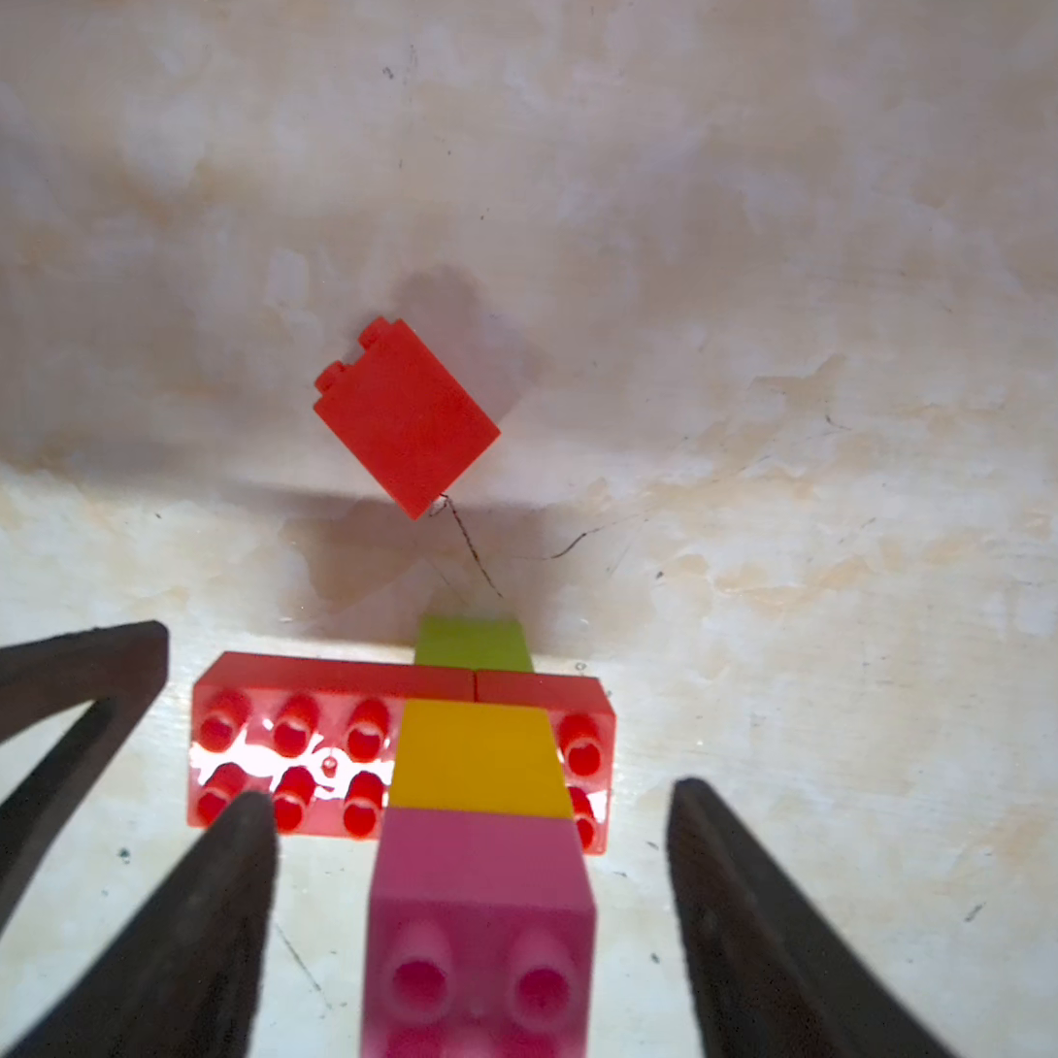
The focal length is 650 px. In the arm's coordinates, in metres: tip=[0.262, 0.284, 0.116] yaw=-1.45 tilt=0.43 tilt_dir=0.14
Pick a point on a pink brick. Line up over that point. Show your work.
Pink brick: at (475, 893)
Going straight down, the gripper lands at: (476, 734)
Gap right in the picture ≈ 0.000 m
Gap up in the picture ≈ -0.006 m
Picture right, in the arm's axes = (cos(yaw), sin(yaw)) = (cos(-1.45), sin(-1.45)) = (0.121, -0.993)
Picture up, in the arm's axes = (-sin(yaw), cos(yaw)) = (0.993, 0.121)
Move = gap right × picture right + gap up × picture up = 0.000 × (0.121, -0.993) + (-0.006) × (0.993, 0.121) = (-0.006, -0.001) m
New position = tip + move = (0.262, 0.284) + (-0.006, -0.001) = (0.256, 0.283) m
Distance to move = √((-0.006)² + (-0.001)²) = 0.006 m
Lined up before the move (within 0.02 m)? 0.006 < 0.02, so yes
